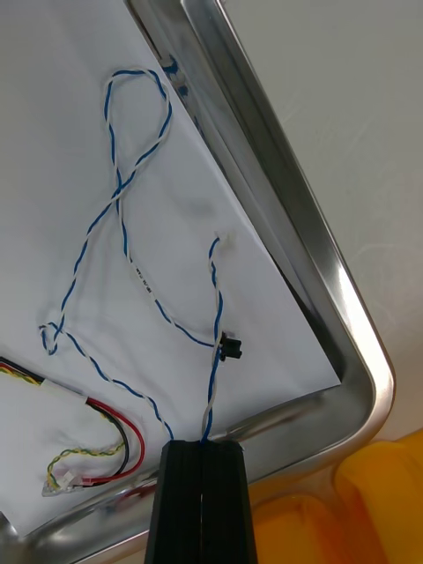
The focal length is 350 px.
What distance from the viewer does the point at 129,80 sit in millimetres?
135

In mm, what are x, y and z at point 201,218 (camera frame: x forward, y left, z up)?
(153, 1, 28)

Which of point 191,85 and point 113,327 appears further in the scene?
point 113,327

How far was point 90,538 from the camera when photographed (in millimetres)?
189

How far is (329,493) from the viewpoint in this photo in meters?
0.209

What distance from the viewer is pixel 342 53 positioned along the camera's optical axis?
136 millimetres

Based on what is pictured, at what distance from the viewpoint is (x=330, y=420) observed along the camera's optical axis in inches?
6.71

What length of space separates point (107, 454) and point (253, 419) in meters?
0.084

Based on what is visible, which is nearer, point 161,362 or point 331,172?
point 331,172

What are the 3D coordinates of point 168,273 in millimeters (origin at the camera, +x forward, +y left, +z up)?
(161, 16, 4)

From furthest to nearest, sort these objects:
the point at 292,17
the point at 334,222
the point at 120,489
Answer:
the point at 120,489 → the point at 334,222 → the point at 292,17

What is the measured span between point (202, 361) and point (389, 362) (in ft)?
0.280

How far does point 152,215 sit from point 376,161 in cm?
10.1

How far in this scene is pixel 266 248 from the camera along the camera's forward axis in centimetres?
15.7

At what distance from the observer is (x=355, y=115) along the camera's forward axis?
14.4cm

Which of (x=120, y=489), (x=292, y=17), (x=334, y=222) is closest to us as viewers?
(x=292, y=17)

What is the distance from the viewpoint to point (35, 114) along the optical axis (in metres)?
0.138

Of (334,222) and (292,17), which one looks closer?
(292,17)

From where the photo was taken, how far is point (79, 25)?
0.128m

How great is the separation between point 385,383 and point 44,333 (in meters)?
0.160

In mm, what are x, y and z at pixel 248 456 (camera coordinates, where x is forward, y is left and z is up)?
(179, -23, -91)

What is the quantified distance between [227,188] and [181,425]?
0.126m

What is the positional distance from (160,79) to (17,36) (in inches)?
2.17
